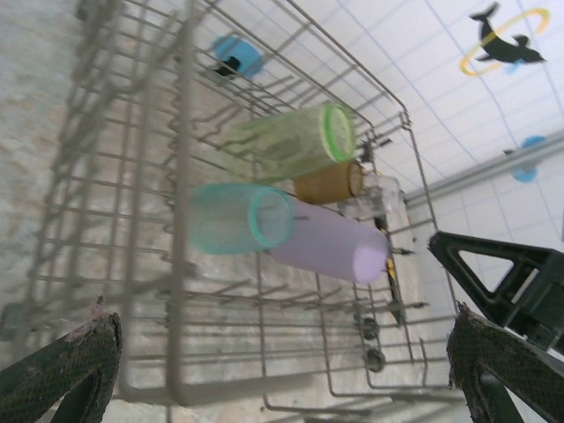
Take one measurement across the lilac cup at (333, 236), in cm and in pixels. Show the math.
Actual span ≈ 7.1 cm
Edge pixels: (322, 274), (340, 215)
Span in the image = √((340 - 322)² + (274 - 215)²) = 62 px
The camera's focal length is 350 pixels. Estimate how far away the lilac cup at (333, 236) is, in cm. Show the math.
Depth = focal length × actual span / span in the image = 350 × 7.1 / 62 = 40.1 cm
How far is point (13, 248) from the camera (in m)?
0.27
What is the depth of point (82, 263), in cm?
30.4
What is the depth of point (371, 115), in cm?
67.7
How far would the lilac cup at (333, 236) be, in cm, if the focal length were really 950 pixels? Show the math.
Depth = focal length × actual span / span in the image = 950 × 7.1 / 62 = 108.8 cm
